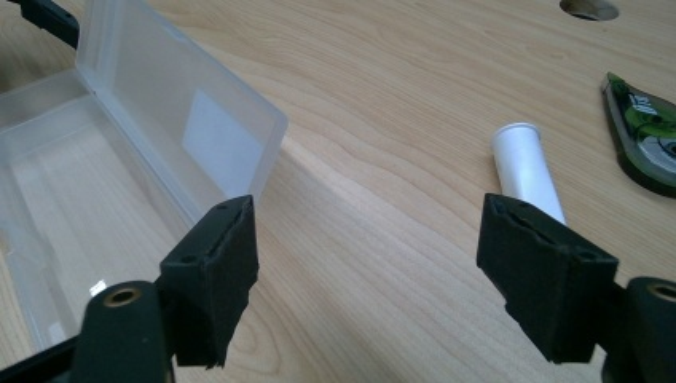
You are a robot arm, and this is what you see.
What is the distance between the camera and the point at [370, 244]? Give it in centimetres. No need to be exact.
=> 18 centimetres
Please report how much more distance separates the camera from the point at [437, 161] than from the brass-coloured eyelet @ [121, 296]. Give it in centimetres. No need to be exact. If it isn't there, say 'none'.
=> 14 centimetres
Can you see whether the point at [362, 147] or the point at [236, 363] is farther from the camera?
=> The point at [362, 147]
